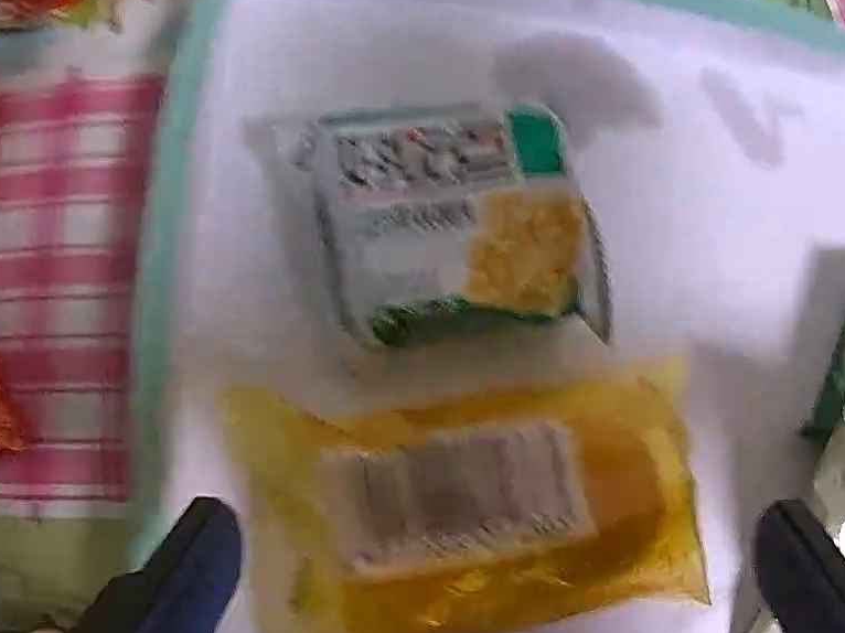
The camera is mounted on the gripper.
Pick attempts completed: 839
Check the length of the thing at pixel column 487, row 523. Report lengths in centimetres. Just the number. 5.1
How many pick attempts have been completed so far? 839 pick attempts have been completed.
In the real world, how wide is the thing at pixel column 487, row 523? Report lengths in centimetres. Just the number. 2.6
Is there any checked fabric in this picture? Yes, there is.
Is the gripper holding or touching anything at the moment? No, the gripper's fingers are open and don't appear to be holding anything.
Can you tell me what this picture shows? A blurry view from above of a yellow packet with a pale label and a white-and-green package on a white surface with a teal edge, beside pink-and-white checked fabric, with dark gripper fingers at the bottom corners.
